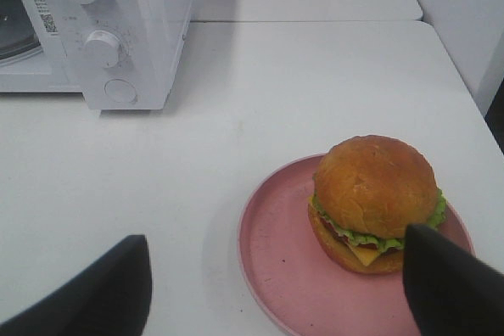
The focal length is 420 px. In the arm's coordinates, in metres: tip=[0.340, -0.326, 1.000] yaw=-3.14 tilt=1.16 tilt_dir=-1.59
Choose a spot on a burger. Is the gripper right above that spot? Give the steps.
Burger: at (375, 201)
Where the gripper would land: below the image
Offset right in the image ≈ 0.090 m
Offset up in the image ≈ 0.152 m
Image right, in the arm's axes = (cos(yaw), sin(yaw)) = (cos(-3.14), sin(-3.14)) = (-1.000, -0.002)
Image up, in the arm's axes = (-sin(yaw), cos(yaw)) = (0.002, -1.000)
Move = offset right × image right + offset up × image up = 0.090 × (-1.000, -0.002) + 0.152 × (0.002, -1.000) = (-0.090, -0.152) m
New position = tip + move = (0.340, -0.326) + (-0.090, -0.152) = (0.250, -0.478) m
Distance to move = √((-0.090)² + (-0.152)²) = 0.177 m
Lined up (within 0.02 m)? 0.177 ≥ 0.02, so no
